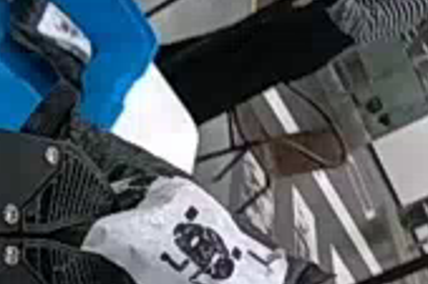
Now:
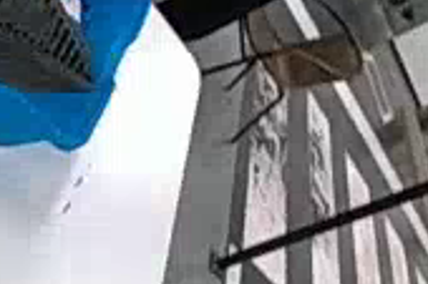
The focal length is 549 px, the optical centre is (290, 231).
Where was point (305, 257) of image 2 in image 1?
out of view
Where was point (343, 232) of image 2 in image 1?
out of view
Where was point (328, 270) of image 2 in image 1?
out of view
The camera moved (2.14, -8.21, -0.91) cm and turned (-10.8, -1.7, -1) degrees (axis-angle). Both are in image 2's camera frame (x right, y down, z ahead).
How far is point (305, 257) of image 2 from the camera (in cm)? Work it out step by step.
In image 1: out of view, so can't triangulate
Depth by eye ≈ 319.0 cm
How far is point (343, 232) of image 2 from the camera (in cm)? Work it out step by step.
In image 1: out of view, so can't triangulate
Depth by eye ≈ 406.1 cm
